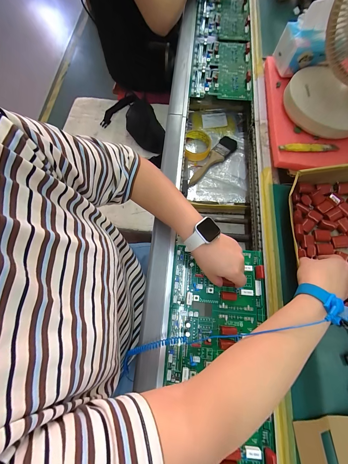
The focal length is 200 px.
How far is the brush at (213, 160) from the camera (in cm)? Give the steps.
Edges: (234, 140), (188, 186)
Real size across the view: about 18.7 cm
Size in the image = sqrt((234 - 188)^2 + (186 - 140)^2) = 65 px
Depth = focal length * real size / size in the image = 200 * 18.7 / 65 = 57.5 cm
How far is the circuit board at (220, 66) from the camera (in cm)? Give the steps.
Edges: (191, 69), (251, 69)
Real size across the view: about 17.5 cm
Size in the image = 251 - 191 = 60 px
Depth = focal length * real size / size in the image = 200 * 17.5 / 60 = 58.3 cm
